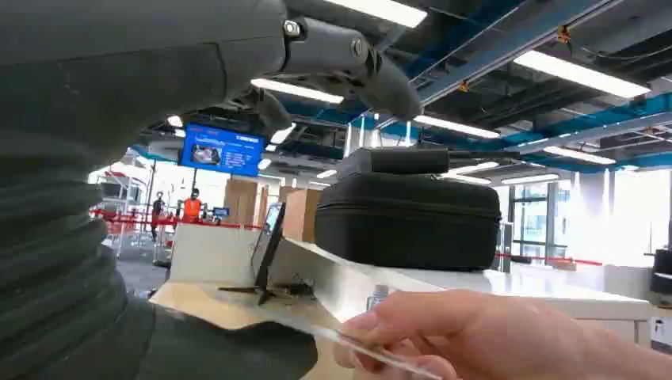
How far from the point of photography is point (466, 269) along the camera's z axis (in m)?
0.435

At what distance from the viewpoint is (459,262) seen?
42.2 centimetres

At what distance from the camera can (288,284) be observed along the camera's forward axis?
4.181 ft

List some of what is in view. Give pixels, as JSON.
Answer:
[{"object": "thin clear card", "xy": [349, 343]}]

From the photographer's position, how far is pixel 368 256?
1.359 feet
